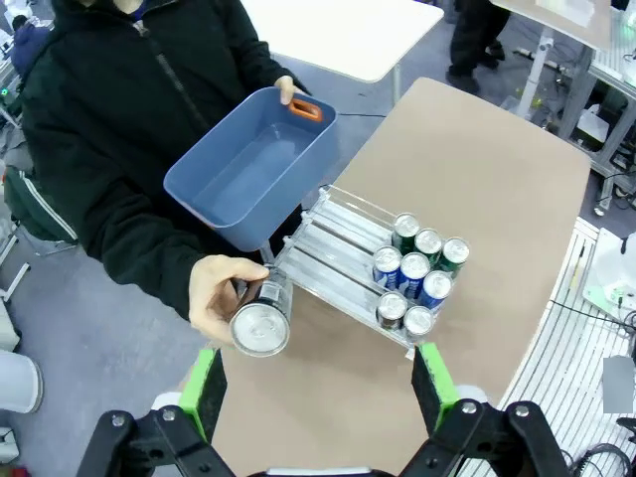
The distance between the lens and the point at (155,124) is 57.4 cm.
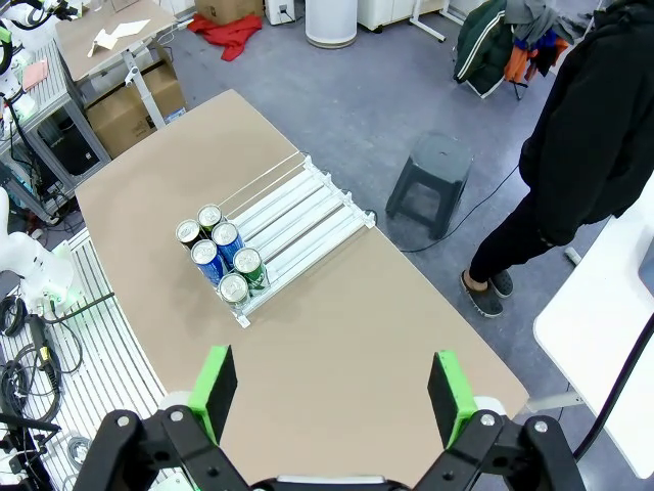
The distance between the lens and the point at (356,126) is 215.4 cm.
